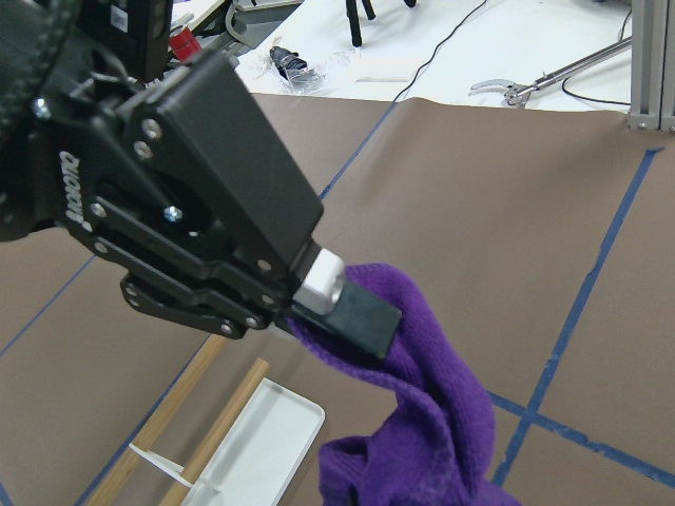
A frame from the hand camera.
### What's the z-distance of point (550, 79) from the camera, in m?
0.845 metres.

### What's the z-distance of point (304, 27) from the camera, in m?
1.436 metres.

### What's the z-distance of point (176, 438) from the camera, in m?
0.582 metres.

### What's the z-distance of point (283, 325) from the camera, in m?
0.203 metres.

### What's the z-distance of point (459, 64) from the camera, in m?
1.005 metres.

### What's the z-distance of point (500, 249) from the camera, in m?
0.559 metres.

